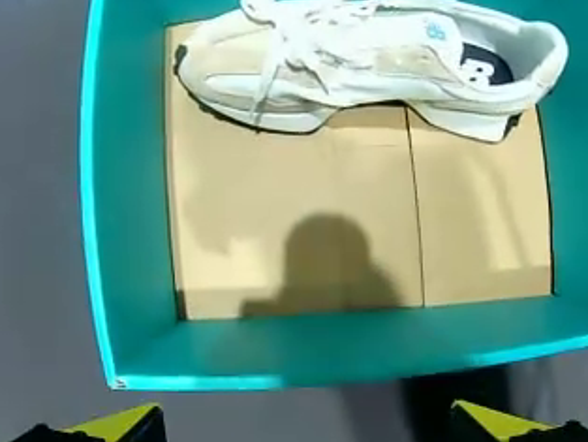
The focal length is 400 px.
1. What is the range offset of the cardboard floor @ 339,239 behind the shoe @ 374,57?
Around 8.9cm
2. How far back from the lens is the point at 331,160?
Around 33.0cm
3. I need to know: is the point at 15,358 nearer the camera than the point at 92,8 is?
Nope
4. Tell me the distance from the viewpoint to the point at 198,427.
Around 32.8cm
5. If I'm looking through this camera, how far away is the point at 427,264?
Around 32.6cm
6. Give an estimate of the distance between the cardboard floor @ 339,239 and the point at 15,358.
Around 35.6cm
